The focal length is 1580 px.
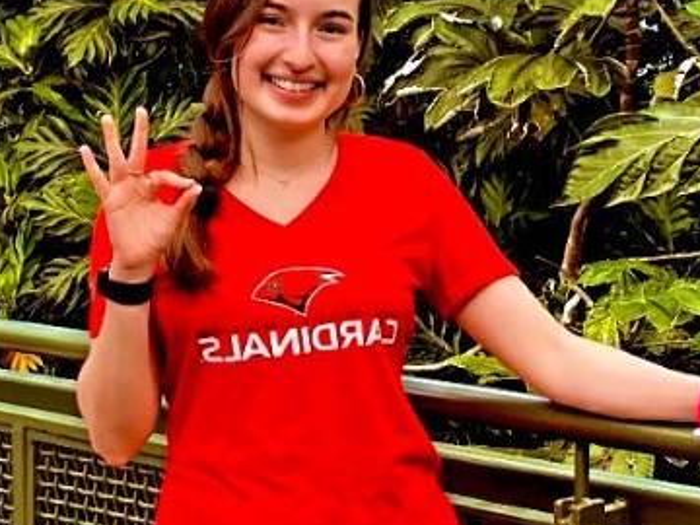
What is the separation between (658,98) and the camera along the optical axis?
430cm

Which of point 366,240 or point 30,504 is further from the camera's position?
point 30,504

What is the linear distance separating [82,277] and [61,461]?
2.78 m

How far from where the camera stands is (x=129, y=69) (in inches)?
228

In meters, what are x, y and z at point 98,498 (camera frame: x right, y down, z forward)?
(-0.42, 0.39, 2.63)

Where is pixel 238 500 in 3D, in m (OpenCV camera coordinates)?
(-0.13, 0.27, 1.78)

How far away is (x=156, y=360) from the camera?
1827 mm

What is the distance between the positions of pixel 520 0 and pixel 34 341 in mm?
2486

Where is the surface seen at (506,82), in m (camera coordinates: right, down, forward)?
(0.43, -0.49, 4.29)

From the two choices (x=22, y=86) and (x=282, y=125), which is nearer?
(x=282, y=125)

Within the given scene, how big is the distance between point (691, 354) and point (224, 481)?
2.73 m

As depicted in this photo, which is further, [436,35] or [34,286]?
[34,286]

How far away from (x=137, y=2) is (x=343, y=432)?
3.82 metres

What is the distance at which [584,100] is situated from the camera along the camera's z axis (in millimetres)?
4960

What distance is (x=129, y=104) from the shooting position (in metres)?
5.71

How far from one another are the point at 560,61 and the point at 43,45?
2.26m

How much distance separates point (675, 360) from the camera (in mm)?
4329

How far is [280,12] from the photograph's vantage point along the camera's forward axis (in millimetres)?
1811

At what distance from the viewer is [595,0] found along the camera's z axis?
4.23m

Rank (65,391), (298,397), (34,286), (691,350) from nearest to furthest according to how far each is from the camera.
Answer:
(298,397), (65,391), (691,350), (34,286)

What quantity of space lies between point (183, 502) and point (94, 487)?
844mm

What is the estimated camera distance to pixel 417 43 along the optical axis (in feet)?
14.9

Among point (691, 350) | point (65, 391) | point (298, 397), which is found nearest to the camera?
point (298, 397)
